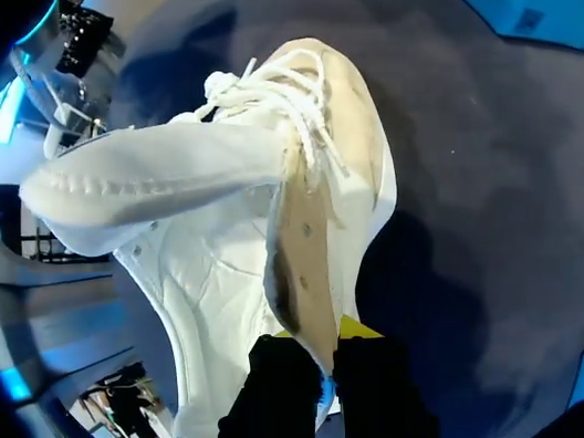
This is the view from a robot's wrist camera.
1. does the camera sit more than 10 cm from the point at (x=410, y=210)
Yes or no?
Yes
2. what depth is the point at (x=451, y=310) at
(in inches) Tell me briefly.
From where the picture was taken, the point at (x=451, y=310) is about 5.7 in away.
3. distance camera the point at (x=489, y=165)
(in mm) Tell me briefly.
The point at (x=489, y=165) lies at roughly 137 mm from the camera.
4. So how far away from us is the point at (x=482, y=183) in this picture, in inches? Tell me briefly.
From where the picture was taken, the point at (x=482, y=183) is about 5.5 in away.
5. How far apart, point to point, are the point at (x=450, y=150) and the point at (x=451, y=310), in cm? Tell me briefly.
The point at (x=450, y=150) and the point at (x=451, y=310) sit about 13.2 cm from each other.
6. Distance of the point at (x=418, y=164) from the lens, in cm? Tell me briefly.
From the lens, the point at (x=418, y=164) is about 15.9 cm away.
